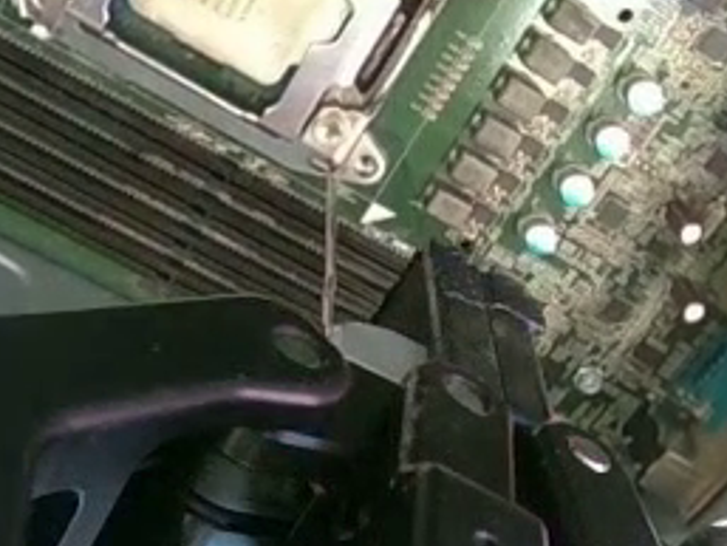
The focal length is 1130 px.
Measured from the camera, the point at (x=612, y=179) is twenty-eight centimetres away.
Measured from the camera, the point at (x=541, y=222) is twenty-seven centimetres away.
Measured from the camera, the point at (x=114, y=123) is twenty-seven centimetres away.
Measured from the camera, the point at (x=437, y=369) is twelve centimetres away.
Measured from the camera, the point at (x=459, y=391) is twelve centimetres away.
